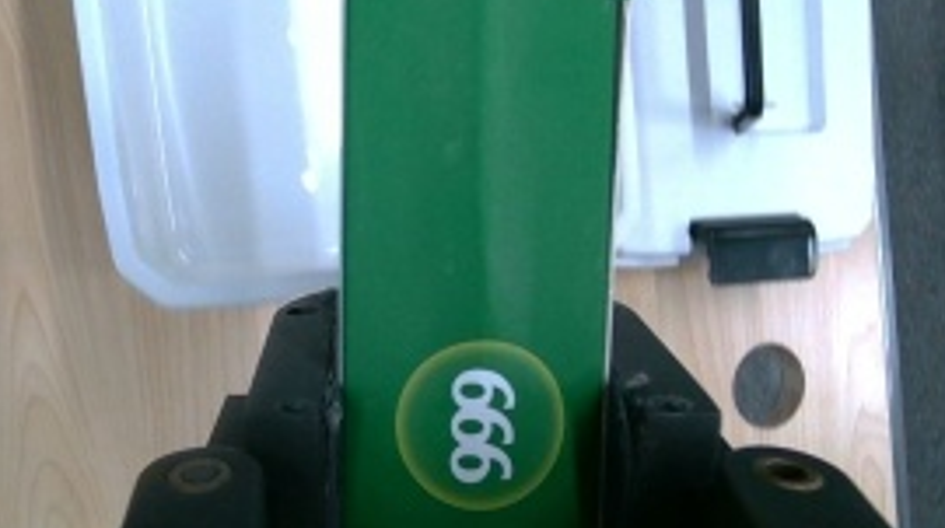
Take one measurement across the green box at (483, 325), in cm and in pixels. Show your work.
Actual span ≈ 2.8 cm
Edges: (344, 323), (607, 328)
Span in the image = sqrt((607 - 344)^2 + (328 - 323)^2) = 263 px
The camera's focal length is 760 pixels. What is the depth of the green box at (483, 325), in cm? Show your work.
Depth = focal length * actual span / span in the image = 760 * 2.8 / 263 = 8.1 cm
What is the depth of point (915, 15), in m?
1.319
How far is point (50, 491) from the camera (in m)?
0.344
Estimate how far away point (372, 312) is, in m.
0.081
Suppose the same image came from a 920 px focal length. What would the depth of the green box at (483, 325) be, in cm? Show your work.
Depth = focal length * actual span / span in the image = 920 * 2.8 / 263 = 9.8 cm
